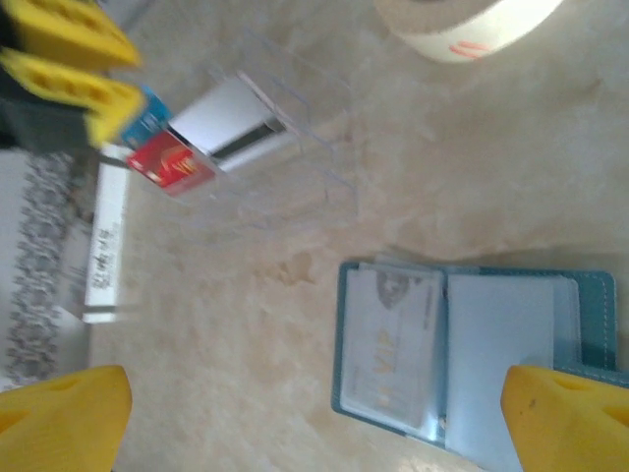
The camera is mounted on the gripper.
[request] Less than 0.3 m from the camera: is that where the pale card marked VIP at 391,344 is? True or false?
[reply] True
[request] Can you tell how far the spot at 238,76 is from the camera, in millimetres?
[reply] 231 mm, roughly.
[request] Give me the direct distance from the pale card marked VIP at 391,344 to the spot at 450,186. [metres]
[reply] 0.102 m or so.
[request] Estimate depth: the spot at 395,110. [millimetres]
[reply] About 263 mm from the camera.
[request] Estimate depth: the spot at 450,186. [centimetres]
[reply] Approximately 23.1 cm.
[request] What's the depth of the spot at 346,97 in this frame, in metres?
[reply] It's roughly 0.296 m from the lens.
